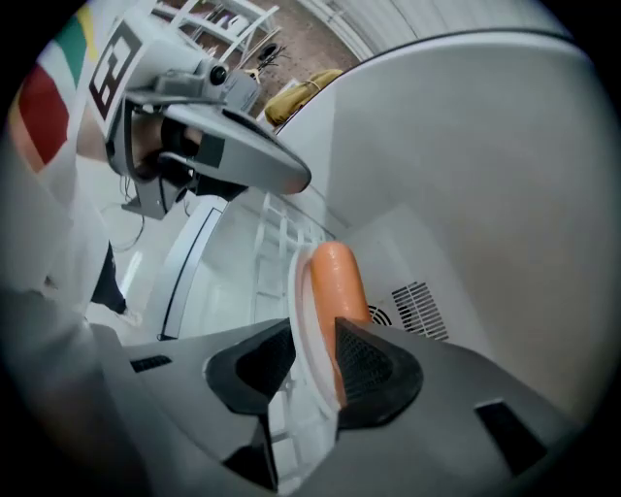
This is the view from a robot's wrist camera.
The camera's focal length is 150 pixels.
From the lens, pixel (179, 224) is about 101.3 centimeters away.
